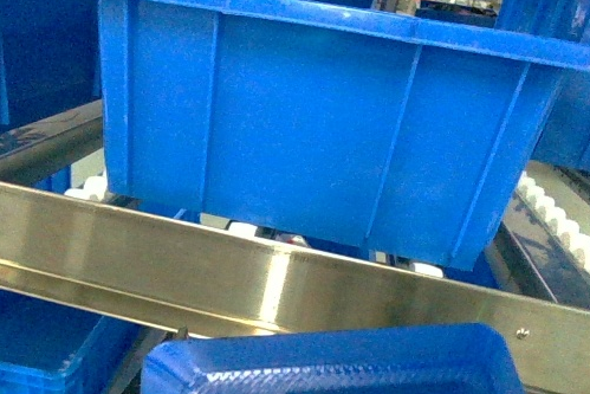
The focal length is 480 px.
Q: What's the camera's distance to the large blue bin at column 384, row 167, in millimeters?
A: 340
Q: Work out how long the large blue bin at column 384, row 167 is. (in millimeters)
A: 307
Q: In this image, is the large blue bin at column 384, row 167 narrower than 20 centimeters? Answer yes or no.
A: yes
